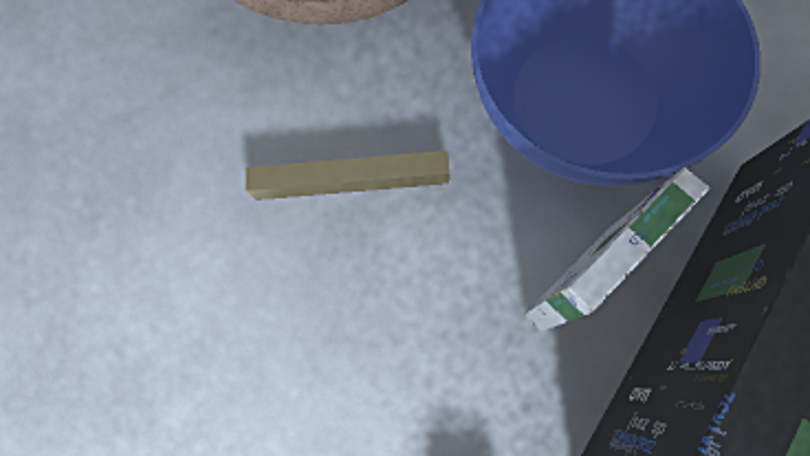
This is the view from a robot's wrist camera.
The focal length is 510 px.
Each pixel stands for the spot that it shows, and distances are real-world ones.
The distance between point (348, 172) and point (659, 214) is 0.153 m.
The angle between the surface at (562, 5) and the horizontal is 54°.
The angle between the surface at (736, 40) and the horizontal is 80°.
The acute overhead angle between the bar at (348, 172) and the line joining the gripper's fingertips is 5°.
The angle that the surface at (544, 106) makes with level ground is 0°.
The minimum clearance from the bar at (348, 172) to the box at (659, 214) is 0.078 m.
